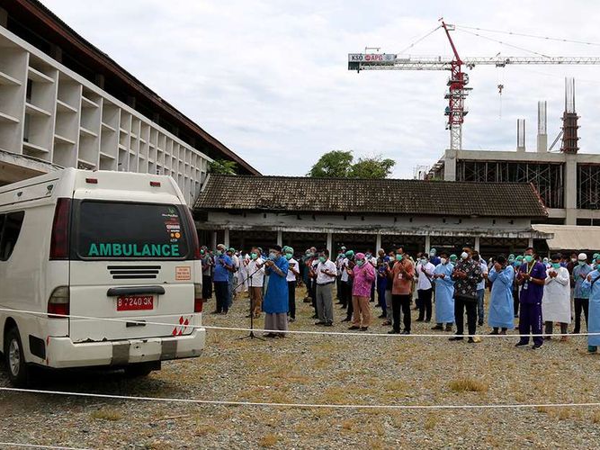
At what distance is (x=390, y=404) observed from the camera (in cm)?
740

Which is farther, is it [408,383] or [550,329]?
[550,329]

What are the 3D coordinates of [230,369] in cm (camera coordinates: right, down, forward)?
(-106, 221, 925)

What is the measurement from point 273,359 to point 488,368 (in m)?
3.48

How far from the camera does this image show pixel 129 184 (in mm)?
7279

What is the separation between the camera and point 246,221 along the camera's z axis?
127ft

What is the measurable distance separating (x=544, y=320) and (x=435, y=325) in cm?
269

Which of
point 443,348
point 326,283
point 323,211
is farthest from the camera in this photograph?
point 323,211

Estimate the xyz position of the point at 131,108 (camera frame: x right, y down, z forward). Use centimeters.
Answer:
(-824, -570, 2954)

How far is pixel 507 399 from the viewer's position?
7796 millimetres

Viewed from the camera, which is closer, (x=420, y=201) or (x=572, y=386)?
(x=572, y=386)

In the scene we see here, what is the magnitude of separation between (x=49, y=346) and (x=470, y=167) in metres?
50.4

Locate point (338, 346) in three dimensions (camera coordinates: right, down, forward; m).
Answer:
(0.75, 2.35, 11.70)

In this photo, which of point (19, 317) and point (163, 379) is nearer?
point (19, 317)

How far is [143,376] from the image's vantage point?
846cm

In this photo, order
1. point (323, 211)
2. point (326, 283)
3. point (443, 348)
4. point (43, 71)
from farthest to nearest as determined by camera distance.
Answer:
point (323, 211) > point (43, 71) > point (326, 283) > point (443, 348)

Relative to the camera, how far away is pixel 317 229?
36.9 meters

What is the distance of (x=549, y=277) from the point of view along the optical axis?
14.1m

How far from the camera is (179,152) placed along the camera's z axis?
1515 inches

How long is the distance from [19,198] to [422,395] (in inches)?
227

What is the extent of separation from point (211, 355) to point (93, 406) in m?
3.56

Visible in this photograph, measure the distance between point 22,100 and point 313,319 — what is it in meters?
11.3

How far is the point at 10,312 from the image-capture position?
24.1 ft
